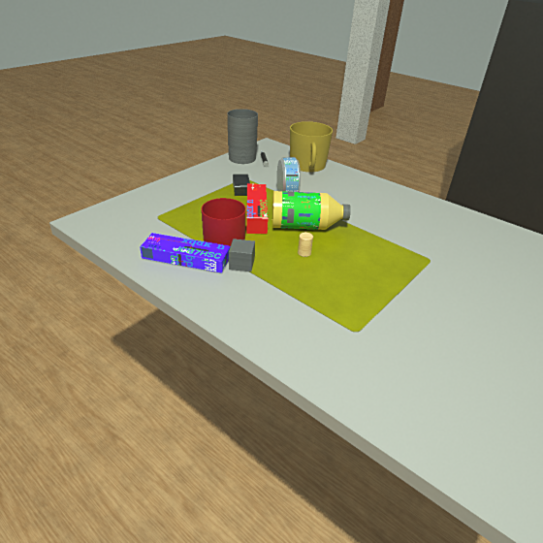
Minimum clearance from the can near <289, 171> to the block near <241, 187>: 5.8 cm
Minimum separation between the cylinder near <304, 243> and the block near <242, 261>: 7.8 cm
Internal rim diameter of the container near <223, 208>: 7.4 cm
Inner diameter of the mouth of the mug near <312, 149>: 9.4 cm
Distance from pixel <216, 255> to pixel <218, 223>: 5.9 cm
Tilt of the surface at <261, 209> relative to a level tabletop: 0 deg
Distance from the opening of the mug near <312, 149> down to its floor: 8.6 cm
